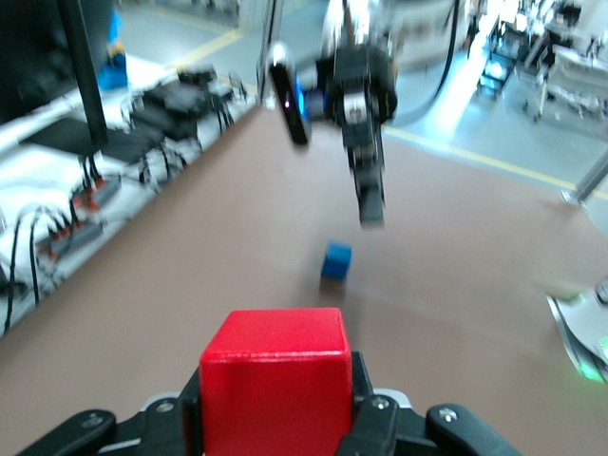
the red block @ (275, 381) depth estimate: 11.9 cm.
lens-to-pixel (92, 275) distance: 63.4 cm.
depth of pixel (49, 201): 74.5 cm.
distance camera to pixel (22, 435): 44.2 cm.
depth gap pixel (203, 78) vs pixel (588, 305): 52.9 cm.
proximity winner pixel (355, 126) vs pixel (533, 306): Pixel (355, 126).
